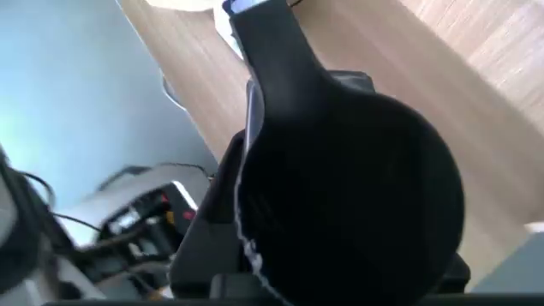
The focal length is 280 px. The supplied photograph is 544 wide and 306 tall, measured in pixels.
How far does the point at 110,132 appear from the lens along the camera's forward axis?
1.239 meters

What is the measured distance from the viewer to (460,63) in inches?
19.73

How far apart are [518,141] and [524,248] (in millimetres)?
167

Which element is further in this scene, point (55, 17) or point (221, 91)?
point (55, 17)

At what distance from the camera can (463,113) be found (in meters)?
0.468

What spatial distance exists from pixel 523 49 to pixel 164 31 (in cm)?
59.5

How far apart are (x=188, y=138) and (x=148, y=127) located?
196mm

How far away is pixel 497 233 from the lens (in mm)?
403

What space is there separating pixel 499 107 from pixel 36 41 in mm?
1905

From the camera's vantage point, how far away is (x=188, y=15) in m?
0.545

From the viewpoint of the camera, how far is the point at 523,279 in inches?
15.17

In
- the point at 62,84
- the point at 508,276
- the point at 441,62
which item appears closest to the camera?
the point at 508,276

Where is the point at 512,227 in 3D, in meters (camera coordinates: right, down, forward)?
(0.350, 0.109, 0.404)

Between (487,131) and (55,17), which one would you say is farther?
(55,17)

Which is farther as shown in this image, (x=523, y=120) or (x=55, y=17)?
(x=55, y=17)

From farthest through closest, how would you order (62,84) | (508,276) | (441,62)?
(62,84) > (441,62) > (508,276)

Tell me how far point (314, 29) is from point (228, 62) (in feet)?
0.582

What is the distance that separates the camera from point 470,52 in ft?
1.579

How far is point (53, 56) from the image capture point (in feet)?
4.547

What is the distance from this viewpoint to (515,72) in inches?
17.17

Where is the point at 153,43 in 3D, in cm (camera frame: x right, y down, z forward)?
(-22.3, -20.7, 52.4)

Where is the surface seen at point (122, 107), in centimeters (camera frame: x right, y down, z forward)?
(-69.7, -21.2, 129.4)

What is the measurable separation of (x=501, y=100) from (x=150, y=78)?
134.0 centimetres
